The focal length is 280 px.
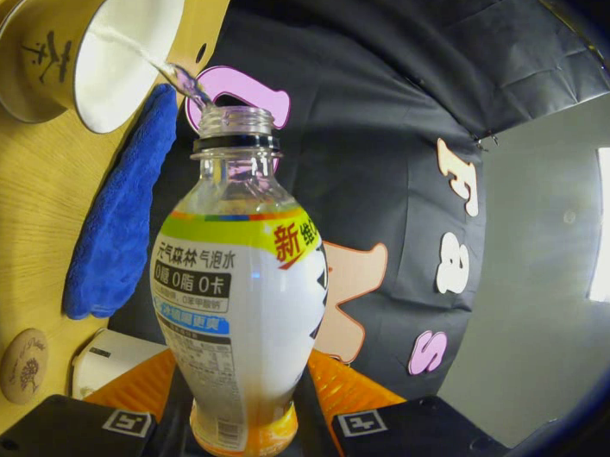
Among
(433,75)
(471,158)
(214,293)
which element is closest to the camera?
(214,293)

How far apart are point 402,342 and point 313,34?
1153 mm

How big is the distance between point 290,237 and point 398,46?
96.0 centimetres

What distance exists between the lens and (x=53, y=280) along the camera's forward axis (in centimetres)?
21.9

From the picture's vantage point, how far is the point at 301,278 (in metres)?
0.081

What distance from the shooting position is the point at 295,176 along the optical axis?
2.422ft

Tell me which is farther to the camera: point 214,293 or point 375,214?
point 375,214

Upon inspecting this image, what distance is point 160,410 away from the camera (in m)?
0.067

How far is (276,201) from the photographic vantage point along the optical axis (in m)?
0.089

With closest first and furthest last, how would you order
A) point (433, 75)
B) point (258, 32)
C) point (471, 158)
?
point (258, 32), point (433, 75), point (471, 158)

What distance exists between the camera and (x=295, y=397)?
94mm

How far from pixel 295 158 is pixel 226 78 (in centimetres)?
32.8

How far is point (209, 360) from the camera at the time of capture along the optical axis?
0.254ft

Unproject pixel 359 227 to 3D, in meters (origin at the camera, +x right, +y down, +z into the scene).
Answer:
(0.155, -0.003, 0.778)

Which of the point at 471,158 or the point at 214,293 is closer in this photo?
the point at 214,293

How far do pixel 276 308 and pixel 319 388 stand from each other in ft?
0.172

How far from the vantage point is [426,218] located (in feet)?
3.011

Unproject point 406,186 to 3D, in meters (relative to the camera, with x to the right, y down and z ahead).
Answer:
(0.352, -0.156, 0.895)

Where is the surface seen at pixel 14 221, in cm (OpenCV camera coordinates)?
(-23.0, -0.5, 13.0)

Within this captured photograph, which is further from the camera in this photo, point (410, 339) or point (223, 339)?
point (410, 339)

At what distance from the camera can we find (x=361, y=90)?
828mm

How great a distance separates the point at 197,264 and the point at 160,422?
66mm
